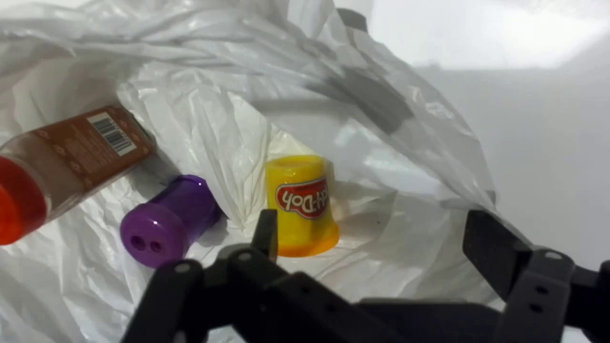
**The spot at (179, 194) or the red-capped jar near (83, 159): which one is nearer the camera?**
the red-capped jar near (83, 159)

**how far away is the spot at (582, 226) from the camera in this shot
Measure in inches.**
9.1 in

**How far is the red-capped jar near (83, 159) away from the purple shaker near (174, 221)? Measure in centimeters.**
6.1 cm

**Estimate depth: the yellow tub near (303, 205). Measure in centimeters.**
19.8 cm

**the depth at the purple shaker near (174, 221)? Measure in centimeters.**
21.6 cm

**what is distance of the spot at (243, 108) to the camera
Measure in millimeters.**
226 mm

